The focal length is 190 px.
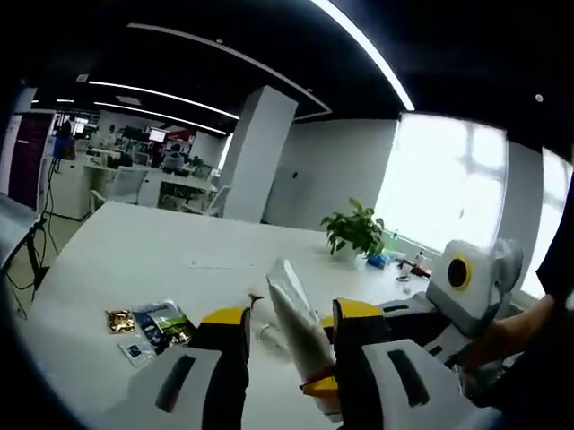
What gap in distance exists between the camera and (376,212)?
252.2cm

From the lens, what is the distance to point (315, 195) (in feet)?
11.111

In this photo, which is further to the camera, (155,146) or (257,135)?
(155,146)

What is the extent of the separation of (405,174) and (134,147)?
20.170 ft

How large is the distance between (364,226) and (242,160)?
2.401 metres

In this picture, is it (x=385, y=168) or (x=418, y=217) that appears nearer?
(x=418, y=217)

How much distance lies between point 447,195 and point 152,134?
6.222 meters

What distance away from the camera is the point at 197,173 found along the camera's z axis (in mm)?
3456

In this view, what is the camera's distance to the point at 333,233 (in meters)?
1.090

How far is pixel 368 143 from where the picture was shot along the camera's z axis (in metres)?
2.701

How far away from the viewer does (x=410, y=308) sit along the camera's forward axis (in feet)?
0.440

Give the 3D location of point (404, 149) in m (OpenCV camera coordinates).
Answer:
(1.625, -0.943, 2.256)

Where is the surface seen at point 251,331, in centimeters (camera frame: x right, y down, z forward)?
(-8.9, 26.5, 36.8)

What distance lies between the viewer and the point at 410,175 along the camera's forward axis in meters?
2.174

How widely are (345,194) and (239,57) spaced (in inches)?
109.08

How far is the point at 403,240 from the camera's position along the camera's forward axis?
212.5 centimetres

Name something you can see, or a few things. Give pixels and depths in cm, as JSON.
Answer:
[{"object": "white table", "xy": [162, 252], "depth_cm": 53.8}, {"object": "tube", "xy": [290, 300], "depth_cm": 9.0}, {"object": "potted plant", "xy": [357, 229], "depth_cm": 99.3}]

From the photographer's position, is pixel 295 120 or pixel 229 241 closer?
pixel 229 241
